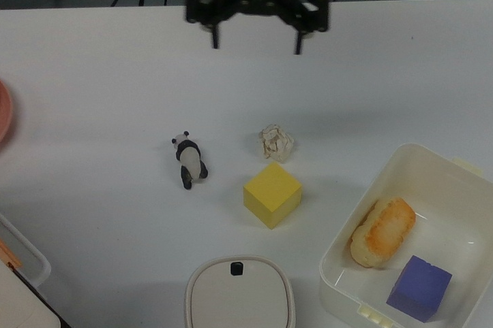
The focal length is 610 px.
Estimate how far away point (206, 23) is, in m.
0.643
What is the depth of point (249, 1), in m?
0.609
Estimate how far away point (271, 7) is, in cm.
60.2
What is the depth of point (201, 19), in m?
0.645
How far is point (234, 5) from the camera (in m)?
0.603
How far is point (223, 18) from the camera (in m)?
0.626
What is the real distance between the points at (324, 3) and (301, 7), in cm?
4.3
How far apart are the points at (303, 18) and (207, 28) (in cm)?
10.4
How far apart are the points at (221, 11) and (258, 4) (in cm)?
3.9
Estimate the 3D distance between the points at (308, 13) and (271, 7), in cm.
5.7
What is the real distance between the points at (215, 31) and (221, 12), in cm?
4.2
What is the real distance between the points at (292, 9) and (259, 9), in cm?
3.5
